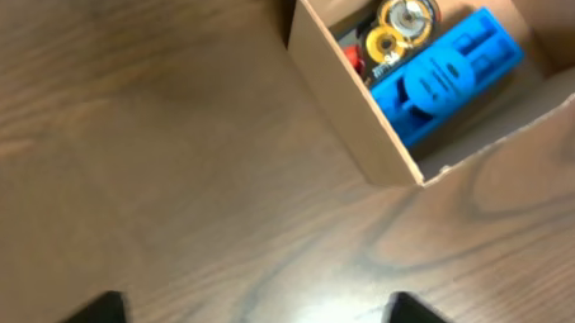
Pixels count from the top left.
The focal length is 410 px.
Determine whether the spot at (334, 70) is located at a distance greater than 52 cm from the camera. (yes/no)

no

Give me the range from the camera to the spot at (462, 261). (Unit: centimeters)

34.2 cm

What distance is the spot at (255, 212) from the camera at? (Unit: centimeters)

33.1 cm

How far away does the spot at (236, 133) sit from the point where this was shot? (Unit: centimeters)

33.5 cm

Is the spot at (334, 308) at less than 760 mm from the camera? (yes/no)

yes

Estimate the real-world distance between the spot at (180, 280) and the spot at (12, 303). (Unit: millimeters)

137 mm

